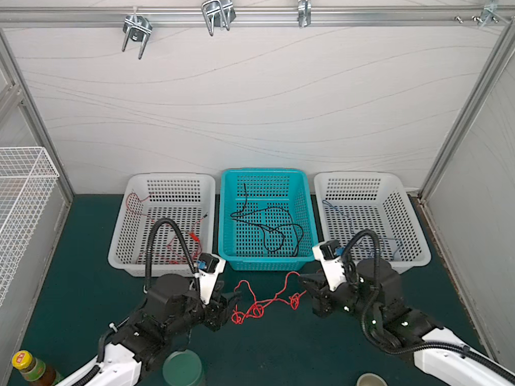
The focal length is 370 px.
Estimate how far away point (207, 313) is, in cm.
71.9
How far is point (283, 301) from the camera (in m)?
0.84
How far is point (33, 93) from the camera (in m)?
1.00
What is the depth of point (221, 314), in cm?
71.0
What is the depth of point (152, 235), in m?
0.60
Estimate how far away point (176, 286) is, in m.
0.63
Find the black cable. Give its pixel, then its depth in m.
(299, 233), 1.107 m
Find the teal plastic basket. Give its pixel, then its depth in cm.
(265, 220), 117.5 cm
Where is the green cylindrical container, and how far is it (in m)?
(182, 364), 0.769 m
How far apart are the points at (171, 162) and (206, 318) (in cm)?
64.1
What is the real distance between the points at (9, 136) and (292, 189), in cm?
80.7
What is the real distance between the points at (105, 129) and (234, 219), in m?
0.46
